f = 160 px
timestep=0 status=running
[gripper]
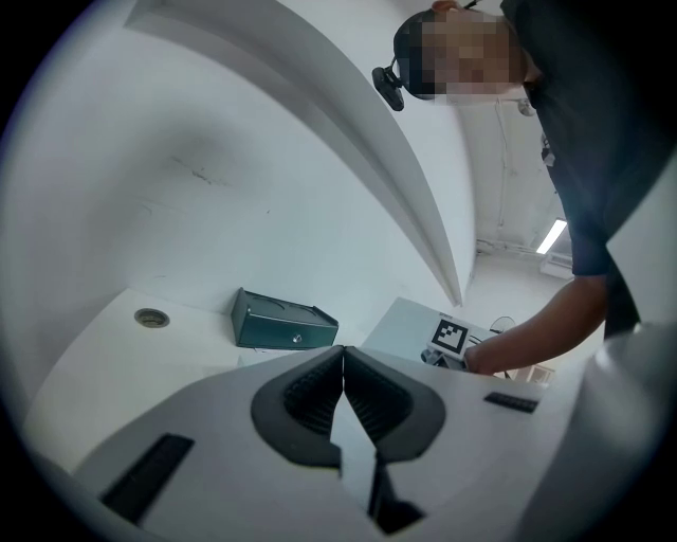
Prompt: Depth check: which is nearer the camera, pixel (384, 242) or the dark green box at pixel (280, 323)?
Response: Pretty sure it's the dark green box at pixel (280, 323).

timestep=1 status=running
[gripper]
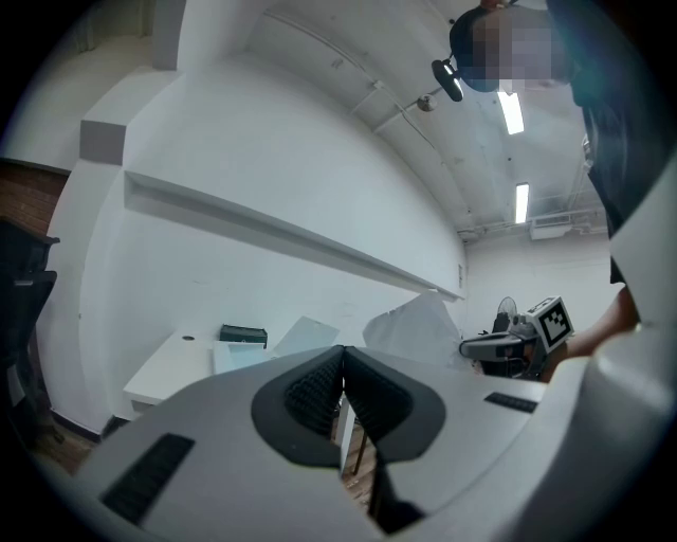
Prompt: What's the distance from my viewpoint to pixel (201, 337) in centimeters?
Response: 66.6 cm or so.

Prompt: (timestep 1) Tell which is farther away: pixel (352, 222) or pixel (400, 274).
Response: Pixel (400, 274) is further away.

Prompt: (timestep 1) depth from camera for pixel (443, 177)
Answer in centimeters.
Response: Approximately 206.9 cm.

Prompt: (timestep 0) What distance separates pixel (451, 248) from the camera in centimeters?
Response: 107.3 cm.

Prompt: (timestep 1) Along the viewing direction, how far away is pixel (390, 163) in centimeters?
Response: Close to 168.9 cm.

